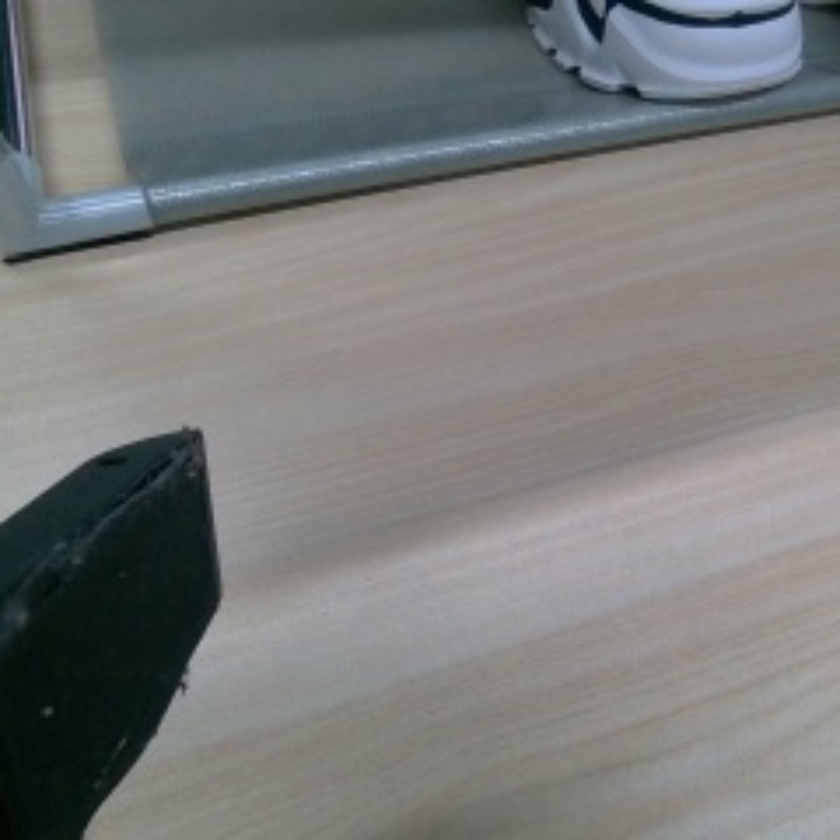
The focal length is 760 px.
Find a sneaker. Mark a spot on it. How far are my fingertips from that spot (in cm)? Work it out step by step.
Where the fingertips would meet: at (579, 470), depth: about 11.4 cm
Sneaker: at (659, 47), depth: about 22.7 cm
Forward = object depth - fingertip depth = 22.7 - 11.4 = 11.3 cm
Right of the fingertips: about 3.4 cm
Down from the fingertips: about -12.0 cm
Total distance = sqrt(forward^2 + right^2 + down^2) = sqrt(11.3^2 + 3.4^2 + (-12.0)^2) = 16.8 cm
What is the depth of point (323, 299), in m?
0.19
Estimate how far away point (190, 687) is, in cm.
14.1
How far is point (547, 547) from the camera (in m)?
0.17
